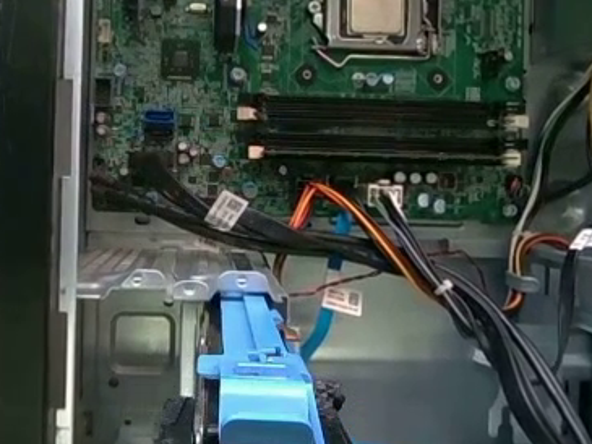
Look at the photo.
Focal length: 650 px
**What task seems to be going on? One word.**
servicing

**Relative to the camera, is the spot at pixel (581, 180) nearer than the blue carrier at (263, 399)? Reply YES or NO.**
NO

**Estimate how far from the lens the spot at pixel (177, 136) is. Report lengths in cm. Number only.**
35.0

**What's the distance to the spot at pixel (365, 203) from the camera position? Report lengths in cm. Number only.**
35.4

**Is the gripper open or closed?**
closed around a blue part

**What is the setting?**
inside an open desktop computer case

**What is the distance between the camera and the spot at pixel (210, 125)? Report lengths in cm. Number only.**
35.3

